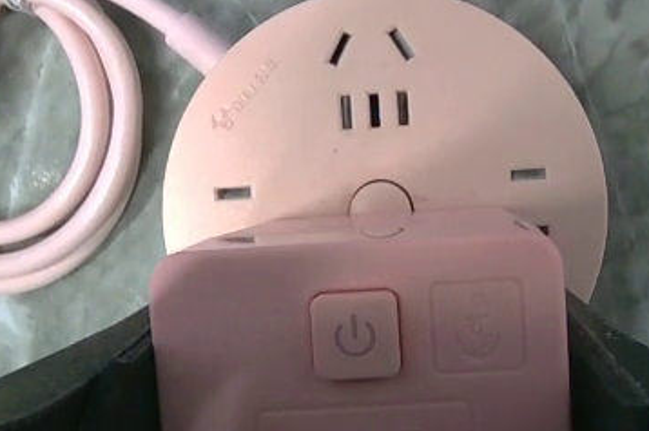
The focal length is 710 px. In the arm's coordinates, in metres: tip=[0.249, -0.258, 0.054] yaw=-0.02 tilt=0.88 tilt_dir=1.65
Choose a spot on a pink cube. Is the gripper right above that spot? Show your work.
Pink cube: at (361, 401)
Where the gripper would land: (384, 289)
Gap right in the image ≈ 0.005 m, ignoring height (the point only appears left of the landing spot because of the viewpoint)
Gap up in the image ≈ -0.010 m
Image right, in the arm's axes = (cos(yaw), sin(yaw)) = (cos(-0.02), sin(-0.02)) = (1.000, -0.020)
Image up, in the arm's axes = (-sin(yaw), cos(yaw)) = (0.020, 1.000)
Move = gap right × image right + gap up × image up = 0.005 × (1.000, -0.020) + (-0.010) × (0.020, 1.000) = (0.005, -0.010) m
New position = tip + move = (0.249, -0.258) + (0.005, -0.010) = (0.254, -0.268) m
Distance to move = √(0.005² + (-0.010)²) = 0.011 m
Lined up (within 0.02 m)? 0.011 < 0.02, so yes
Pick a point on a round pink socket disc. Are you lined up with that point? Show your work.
Round pink socket disc: at (379, 120)
Where the gripper would land: (384, 289)
Gap right in the image ≈ -0.004 m
Gap up in the image ≈ 0.036 m
Image right, in the arm's axes = (cos(yaw), sin(yaw)) = (cos(-0.02), sin(-0.02)) = (1.000, -0.020)
Image up, in the arm's axes = (-sin(yaw), cos(yaw)) = (0.020, 1.000)
Move = gap right × image right + gap up × image up = -0.004 × (1.000, -0.020) + 0.036 × (0.020, 1.000) = (-0.003, 0.036) m
New position = tip + move = (0.249, -0.258) + (-0.003, 0.036) = (0.246, -0.222) m
Distance to move = √((-0.003)² + 0.036²) = 0.036 m
Lined up (within 0.02 m)? 0.036 ≥ 0.02, so no
